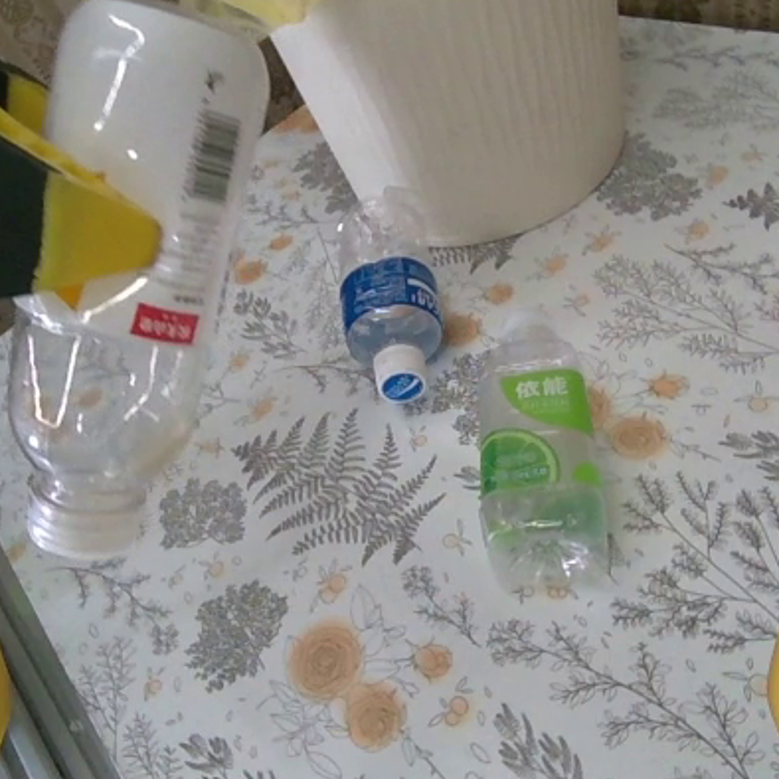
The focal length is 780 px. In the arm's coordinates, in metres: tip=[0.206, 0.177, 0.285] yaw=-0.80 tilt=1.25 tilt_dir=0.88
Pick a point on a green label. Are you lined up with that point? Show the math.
Green label: pixel (542, 465)
Spot straight below the gripper: below the image
Error right in the image ≈ 0.008 m
Error up in the image ≈ 0.182 m
Image right, in the arm's axes = (cos(yaw), sin(yaw)) = (cos(-0.80), sin(-0.80)) = (0.697, -0.717)
Image up, in the arm's axes = (-sin(yaw), cos(yaw)) = (0.717, 0.697)
Move = error right × image right + error up × image up = 0.008 × (0.697, -0.717) + 0.182 × (0.717, 0.697) = (0.136, 0.121) m
Target = tip + move = (0.206, 0.177) + (0.136, 0.121) = (0.342, 0.298) m
Distance to move = √(0.136² + 0.121²) = 0.182 m
Lined up (within 0.02 m)? 0.182 ≥ 0.02, so no
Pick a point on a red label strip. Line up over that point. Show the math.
Red label strip: pixel (165, 323)
Spot straight below the gripper: below the image
Error right in the image ≈ -0.091 m
Error up in the image ≈ 0.149 m
Image right, in the arm's axes = (cos(yaw), sin(yaw)) = (cos(-0.80), sin(-0.80)) = (0.697, -0.717)
Image up, in the arm's axes = (-sin(yaw), cos(yaw)) = (0.717, 0.697)
Move = error right × image right + error up × image up = -0.091 × (0.697, -0.717) + 0.149 × (0.717, 0.697) = (0.043, 0.169) m
Target = tip + move = (0.206, 0.177) + (0.043, 0.169) = (0.249, 0.346) m
Distance to move = √(0.043² + 0.169²) = 0.174 m
Lined up before moving (within 0.02 m)? 0.174 ≥ 0.02, so no
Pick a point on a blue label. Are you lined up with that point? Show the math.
Blue label: pixel (388, 307)
Spot straight below the gripper: below the image
Error right in the image ≈ -0.063 m
Error up in the image ≈ 0.319 m
Image right, in the arm's axes = (cos(yaw), sin(yaw)) = (cos(-0.80), sin(-0.80)) = (0.697, -0.717)
Image up, in the arm's axes = (-sin(yaw), cos(yaw)) = (0.717, 0.697)
Move = error right × image right + error up × image up = -0.063 × (0.697, -0.717) + 0.319 × (0.717, 0.697) = (0.185, 0.268) m
Target = tip + move = (0.206, 0.177) + (0.185, 0.268) = (0.391, 0.445) m
Distance to move = √(0.185² + 0.268²) = 0.326 m
Lined up (within 0.02 m)? 0.326 ≥ 0.02, so no
